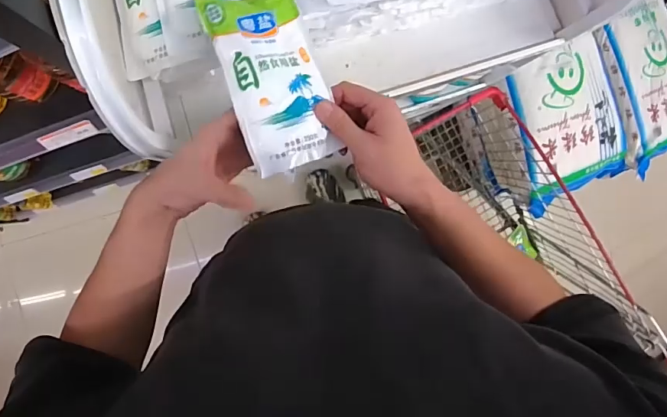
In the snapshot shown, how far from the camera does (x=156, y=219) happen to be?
17.07 inches

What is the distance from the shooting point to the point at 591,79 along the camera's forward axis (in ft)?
3.466

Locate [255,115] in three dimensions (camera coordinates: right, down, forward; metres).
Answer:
(-0.072, -0.086, 0.424)

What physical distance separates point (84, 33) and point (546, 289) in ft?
1.647

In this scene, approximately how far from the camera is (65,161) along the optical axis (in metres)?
0.957

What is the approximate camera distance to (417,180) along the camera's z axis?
0.442 meters

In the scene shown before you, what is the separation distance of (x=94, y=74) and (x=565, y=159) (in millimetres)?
1099

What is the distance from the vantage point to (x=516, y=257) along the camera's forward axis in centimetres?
46.2

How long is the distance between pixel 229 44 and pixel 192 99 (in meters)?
0.191

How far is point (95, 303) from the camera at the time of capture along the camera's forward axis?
1.386 feet

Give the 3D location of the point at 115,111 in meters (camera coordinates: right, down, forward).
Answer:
(-0.177, -0.076, 0.348)

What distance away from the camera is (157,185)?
42.9 centimetres

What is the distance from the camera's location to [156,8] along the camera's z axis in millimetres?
440

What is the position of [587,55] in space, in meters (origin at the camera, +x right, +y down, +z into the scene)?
(0.675, -0.361, 1.048)

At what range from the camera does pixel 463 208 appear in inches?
17.95
